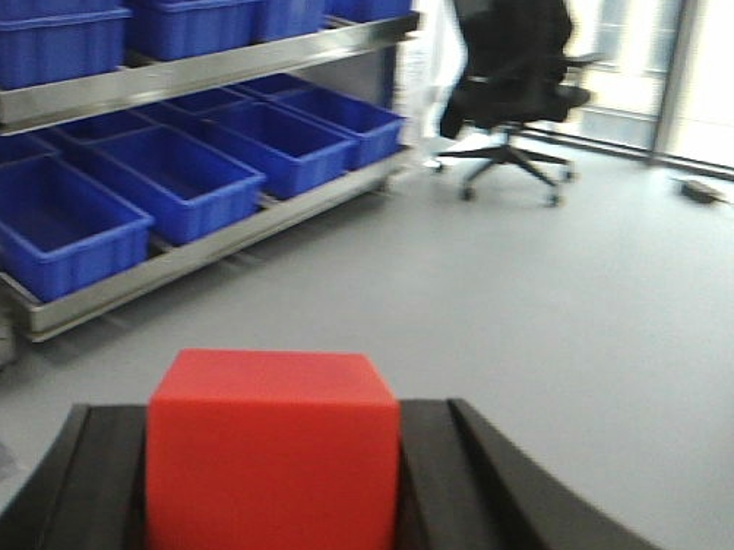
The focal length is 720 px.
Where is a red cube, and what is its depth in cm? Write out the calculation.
Location: (274, 446)
Endpoints: (146, 489), (395, 489)
Apparent size = 395 − 146 = 249 px
Real size ≈ 3.2 cm
Depth = focal length × real size / apparent size = 720 × 3.2 / 249 = 9.3 cm
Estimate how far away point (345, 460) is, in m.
0.094
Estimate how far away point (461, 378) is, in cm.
166.7
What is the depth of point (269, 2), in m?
2.127
